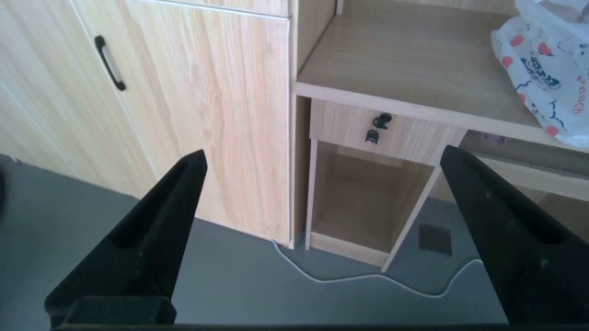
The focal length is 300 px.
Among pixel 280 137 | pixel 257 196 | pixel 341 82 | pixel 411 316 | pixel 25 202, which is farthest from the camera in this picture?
pixel 25 202

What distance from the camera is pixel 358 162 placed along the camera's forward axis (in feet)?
3.90

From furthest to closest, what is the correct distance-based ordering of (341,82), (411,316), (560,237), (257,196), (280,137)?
(411,316)
(257,196)
(280,137)
(341,82)
(560,237)

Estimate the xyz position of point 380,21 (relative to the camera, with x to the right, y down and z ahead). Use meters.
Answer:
(0.214, -0.366, 0.741)

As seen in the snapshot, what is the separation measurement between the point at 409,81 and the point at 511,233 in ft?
1.82

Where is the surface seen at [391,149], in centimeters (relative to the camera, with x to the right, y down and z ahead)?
(20.7, -4.5, 63.9)

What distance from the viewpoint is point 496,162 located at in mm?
594

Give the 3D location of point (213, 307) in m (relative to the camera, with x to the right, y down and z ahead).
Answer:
(-0.253, 0.436, 0.969)

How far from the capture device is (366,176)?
3.796 feet

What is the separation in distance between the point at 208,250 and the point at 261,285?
0.23m

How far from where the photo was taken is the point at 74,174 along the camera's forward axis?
1.16 metres

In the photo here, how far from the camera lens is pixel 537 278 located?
0.08 metres

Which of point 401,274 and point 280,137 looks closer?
point 280,137

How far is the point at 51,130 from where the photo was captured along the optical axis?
0.96 m

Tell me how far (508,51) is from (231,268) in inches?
38.04

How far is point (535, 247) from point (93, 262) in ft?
0.38

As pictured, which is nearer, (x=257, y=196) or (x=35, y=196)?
(x=257, y=196)

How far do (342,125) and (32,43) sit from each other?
74.1 cm

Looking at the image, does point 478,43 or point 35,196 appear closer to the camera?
point 478,43

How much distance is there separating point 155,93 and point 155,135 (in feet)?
0.50

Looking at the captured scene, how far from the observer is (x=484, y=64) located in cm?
62.9

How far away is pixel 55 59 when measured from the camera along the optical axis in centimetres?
71.8

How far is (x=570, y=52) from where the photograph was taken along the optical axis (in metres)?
0.47
